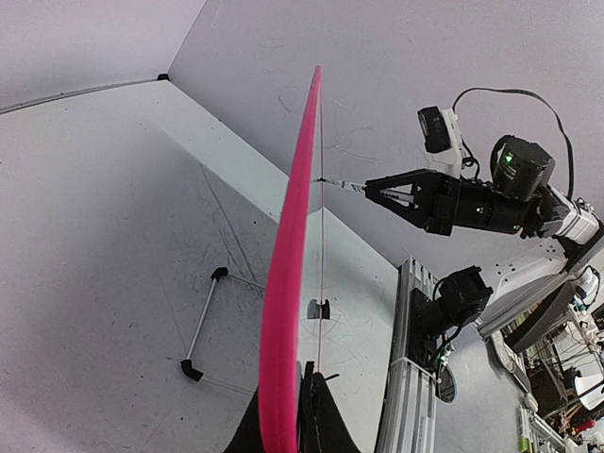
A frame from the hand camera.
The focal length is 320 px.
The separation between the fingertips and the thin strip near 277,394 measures 5 centimeters.
